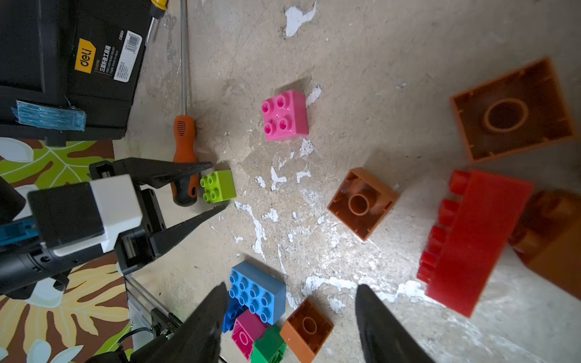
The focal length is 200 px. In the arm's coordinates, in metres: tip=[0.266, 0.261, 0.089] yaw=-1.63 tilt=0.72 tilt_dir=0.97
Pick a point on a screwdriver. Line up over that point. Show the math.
Screwdriver: at (184, 156)
Spot straight below the gripper: (353, 240)
Offset right in the image: about -0.212 m
Offset up in the image: about 0.060 m
Image right, in the arm's axes = (cos(yaw), sin(yaw)) = (cos(-1.63), sin(-1.63)) = (-0.059, -0.998)
Image up, in the arm's axes = (-sin(yaw), cos(yaw)) = (0.998, -0.059)
Move = offset right * image right + offset up * image up = -0.212 * (-0.059, -0.998) + 0.060 * (0.998, -0.059) = (0.072, 0.208) m
Target = tip + move = (0.266, 0.261) + (0.072, 0.208) = (0.338, 0.469) m
Distance to move = sqrt(0.072^2 + 0.208^2) = 0.220 m
Lined up before moving (within 0.02 m)? 0.220 >= 0.02, so no
